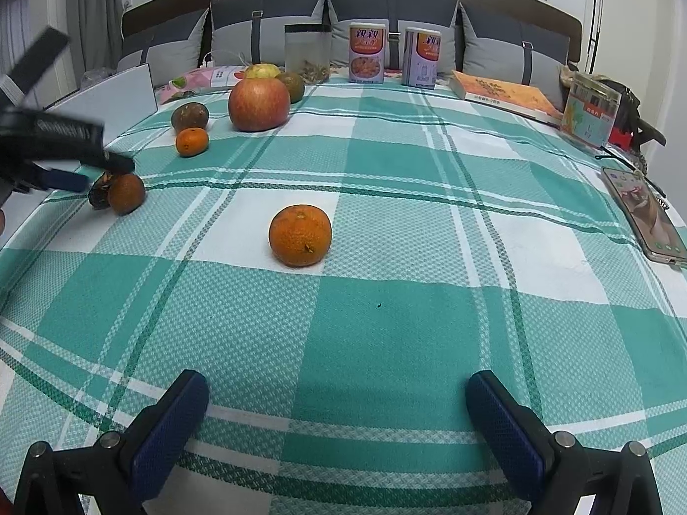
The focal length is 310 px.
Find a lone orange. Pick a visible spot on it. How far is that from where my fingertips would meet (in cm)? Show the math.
Where the fingertips would meet: at (338, 369), depth ≈ 12.9 cm
Lone orange: at (300, 235), depth ≈ 14.2 cm
Forward = object depth − fingertip depth = 14.2 − 12.9 = 1.3 cm
Right of the fingertips ≈ -1.8 cm
Down from the fingertips ≈ -6.0 cm
Distance = √(forward² + right² + down²) = √(1.3² + (-1.8)² + (-6.0)²) = 6.4 cm
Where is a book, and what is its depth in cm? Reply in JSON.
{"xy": [505, 94], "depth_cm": 41.9}
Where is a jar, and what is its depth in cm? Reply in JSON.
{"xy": [308, 53], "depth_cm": 42.4}
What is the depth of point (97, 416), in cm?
9.3
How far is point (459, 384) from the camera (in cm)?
11.0
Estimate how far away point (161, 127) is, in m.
0.345
